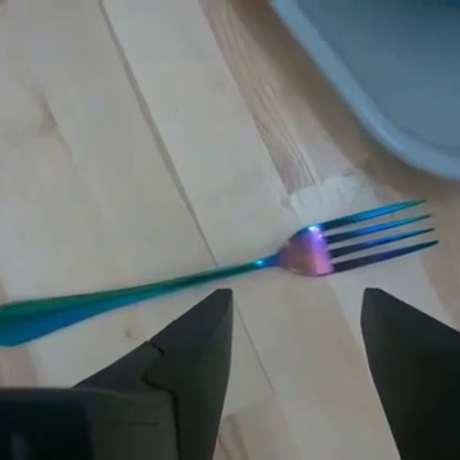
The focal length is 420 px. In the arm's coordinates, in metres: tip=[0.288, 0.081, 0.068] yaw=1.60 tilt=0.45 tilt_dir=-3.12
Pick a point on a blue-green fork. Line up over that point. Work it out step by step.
Blue-green fork: at (219, 276)
Going straight down, the gripper lands at: (279, 290)
Error right in the picture: about -0.028 m
Error up in the picture: about 0.006 m
Picture right, in the arm's axes = (cos(yaw), sin(yaw)) = (cos(1.60), sin(1.60)) = (-0.029, 1.000)
Picture up, in the arm's axes = (-sin(yaw), cos(yaw)) = (-1.000, -0.029)
Move = error right * picture right + error up * picture up = -0.028 * (-0.029, 1.000) + 0.006 * (-1.000, -0.029) = (-0.005, -0.028) m
Target = tip + move = (0.288, 0.081) + (-0.005, -0.028) = (0.283, 0.053) m
Length of the move = sqrt((-0.005)^2 + (-0.028)^2) = 0.028 m
Lined up to begin with (within 0.02 m)? 0.028 >= 0.02, so no
